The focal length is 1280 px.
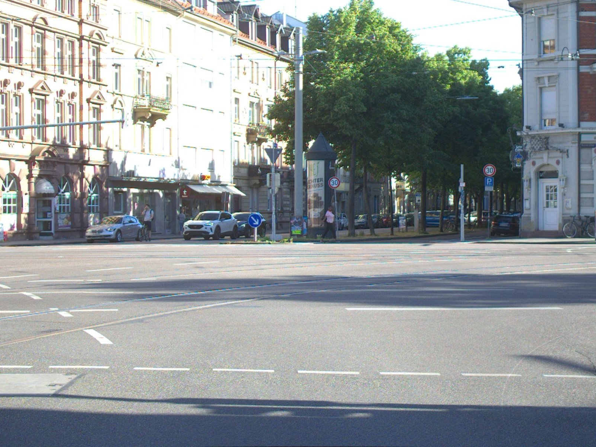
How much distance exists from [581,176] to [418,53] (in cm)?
1538

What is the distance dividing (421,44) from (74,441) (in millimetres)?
63456

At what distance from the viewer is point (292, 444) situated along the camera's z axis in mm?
7785

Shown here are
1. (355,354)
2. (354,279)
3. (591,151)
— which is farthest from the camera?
(591,151)

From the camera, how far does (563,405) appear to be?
9.52m

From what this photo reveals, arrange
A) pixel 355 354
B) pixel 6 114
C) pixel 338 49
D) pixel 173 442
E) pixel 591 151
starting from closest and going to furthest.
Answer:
pixel 173 442
pixel 355 354
pixel 591 151
pixel 6 114
pixel 338 49

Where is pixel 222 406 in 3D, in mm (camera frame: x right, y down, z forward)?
(-537, 1301, 9129)

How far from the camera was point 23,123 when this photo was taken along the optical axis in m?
65.9

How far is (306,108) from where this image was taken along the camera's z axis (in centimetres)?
6835

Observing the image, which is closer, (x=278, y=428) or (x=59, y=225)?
(x=278, y=428)

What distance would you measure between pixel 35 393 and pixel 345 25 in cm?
6009

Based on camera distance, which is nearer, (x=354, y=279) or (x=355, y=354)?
(x=355, y=354)

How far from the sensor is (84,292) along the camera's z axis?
19.4m

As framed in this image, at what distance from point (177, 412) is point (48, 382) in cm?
167

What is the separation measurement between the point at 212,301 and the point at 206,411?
9138 millimetres

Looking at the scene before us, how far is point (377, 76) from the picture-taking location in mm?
68368

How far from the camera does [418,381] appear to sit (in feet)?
34.7

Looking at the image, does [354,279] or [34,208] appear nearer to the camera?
[354,279]

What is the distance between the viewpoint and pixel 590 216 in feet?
188

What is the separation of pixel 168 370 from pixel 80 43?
6355 centimetres

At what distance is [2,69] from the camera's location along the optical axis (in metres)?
63.5

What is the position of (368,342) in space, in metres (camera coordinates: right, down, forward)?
(0.73, 1.23, 13.21)

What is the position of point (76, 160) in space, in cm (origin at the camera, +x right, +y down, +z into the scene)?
(-1241, -348, 7141)
